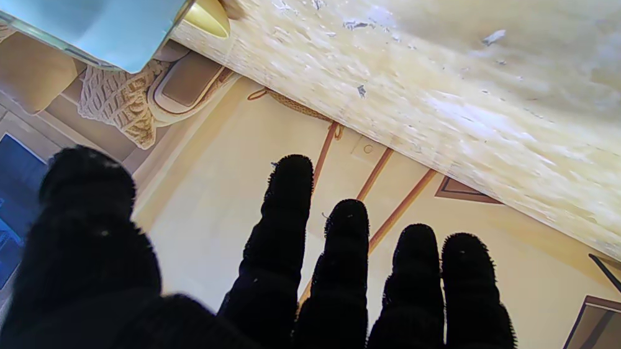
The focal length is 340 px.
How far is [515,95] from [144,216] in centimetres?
59.2

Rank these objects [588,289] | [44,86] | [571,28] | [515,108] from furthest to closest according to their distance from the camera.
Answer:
[44,86] → [588,289] → [515,108] → [571,28]

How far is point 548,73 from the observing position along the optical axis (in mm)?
130

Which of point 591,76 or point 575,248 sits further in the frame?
point 575,248

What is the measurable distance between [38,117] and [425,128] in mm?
743

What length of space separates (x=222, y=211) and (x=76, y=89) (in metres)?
0.41

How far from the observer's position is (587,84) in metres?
0.12

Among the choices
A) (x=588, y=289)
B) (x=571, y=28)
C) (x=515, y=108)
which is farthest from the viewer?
(x=588, y=289)

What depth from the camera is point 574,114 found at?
14.7 centimetres

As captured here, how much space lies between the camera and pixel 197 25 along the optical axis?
29.3 cm

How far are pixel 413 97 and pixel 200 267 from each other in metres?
0.46

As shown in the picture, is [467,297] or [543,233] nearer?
[467,297]

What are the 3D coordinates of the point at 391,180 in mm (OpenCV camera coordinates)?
(123, 9, 512)

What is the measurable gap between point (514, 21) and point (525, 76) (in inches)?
1.45

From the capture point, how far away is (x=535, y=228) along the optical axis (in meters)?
0.44

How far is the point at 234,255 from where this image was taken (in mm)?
556

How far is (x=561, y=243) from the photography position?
16.94 inches

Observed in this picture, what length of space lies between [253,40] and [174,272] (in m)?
0.41

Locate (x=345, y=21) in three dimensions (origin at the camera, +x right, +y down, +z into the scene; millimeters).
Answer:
(19, -82, 180)

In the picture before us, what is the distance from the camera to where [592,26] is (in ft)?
0.32

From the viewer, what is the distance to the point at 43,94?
0.69m

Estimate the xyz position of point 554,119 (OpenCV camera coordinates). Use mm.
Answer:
(118, -27, 161)

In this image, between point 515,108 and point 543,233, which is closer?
point 515,108
